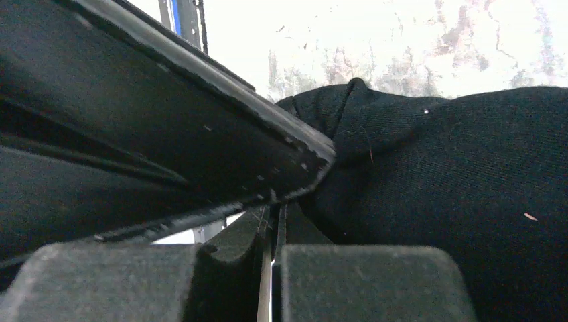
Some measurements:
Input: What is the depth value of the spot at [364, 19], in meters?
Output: 0.11 meters.
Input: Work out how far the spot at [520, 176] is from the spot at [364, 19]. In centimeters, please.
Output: Roughly 7 centimeters.
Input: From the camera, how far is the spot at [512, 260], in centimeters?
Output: It's about 7 centimeters away.
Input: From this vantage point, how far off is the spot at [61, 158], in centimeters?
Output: It's 5 centimeters away.
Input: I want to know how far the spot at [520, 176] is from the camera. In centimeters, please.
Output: 7 centimeters.
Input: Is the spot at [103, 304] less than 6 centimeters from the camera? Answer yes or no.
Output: Yes
